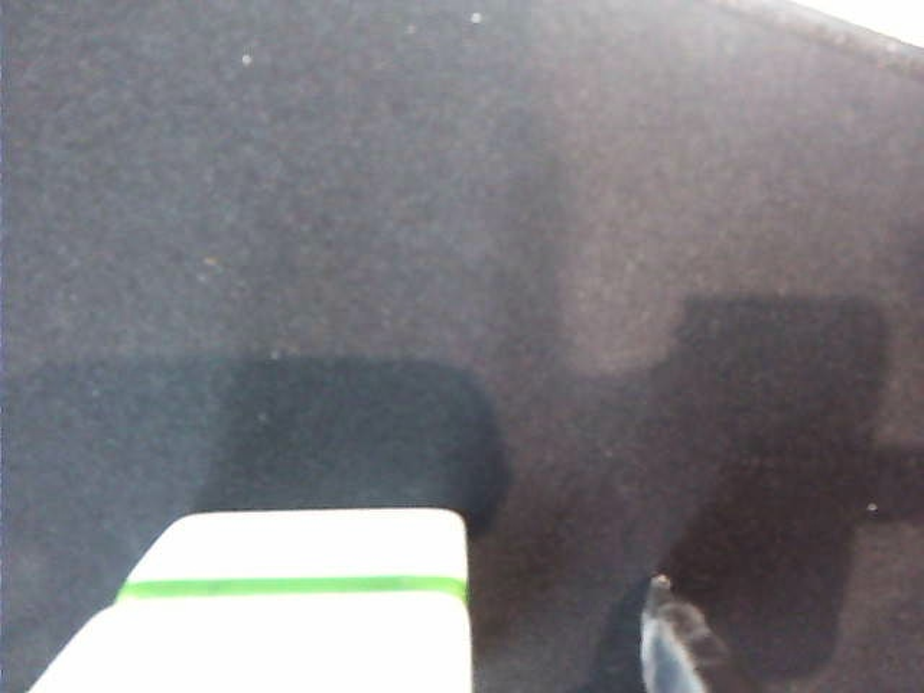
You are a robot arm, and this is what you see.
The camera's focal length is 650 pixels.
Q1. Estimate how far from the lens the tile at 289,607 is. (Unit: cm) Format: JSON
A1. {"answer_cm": 7.3}

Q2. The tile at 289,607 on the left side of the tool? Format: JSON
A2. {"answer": true}

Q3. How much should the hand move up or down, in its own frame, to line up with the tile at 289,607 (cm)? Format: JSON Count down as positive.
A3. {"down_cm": -1.9}

